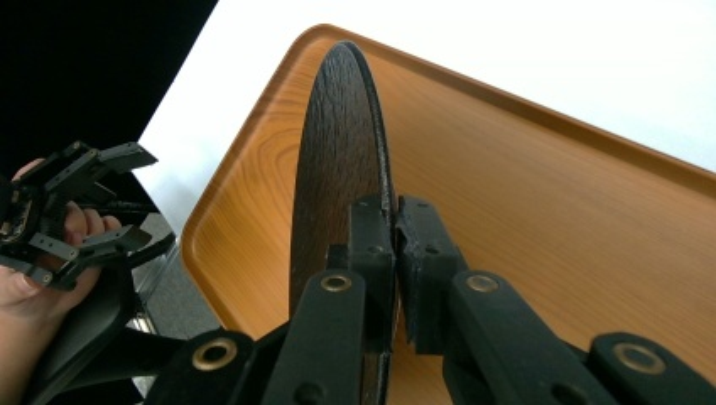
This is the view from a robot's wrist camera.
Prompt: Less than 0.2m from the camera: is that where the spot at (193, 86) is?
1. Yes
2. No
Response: 2

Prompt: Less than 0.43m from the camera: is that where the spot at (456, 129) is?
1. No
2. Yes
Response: 2

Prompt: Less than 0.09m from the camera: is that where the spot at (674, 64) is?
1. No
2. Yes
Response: 1

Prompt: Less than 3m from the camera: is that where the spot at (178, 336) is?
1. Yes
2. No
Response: 1

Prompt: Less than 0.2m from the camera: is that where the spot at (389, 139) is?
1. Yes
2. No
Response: 2

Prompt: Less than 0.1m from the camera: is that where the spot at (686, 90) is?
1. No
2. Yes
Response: 1

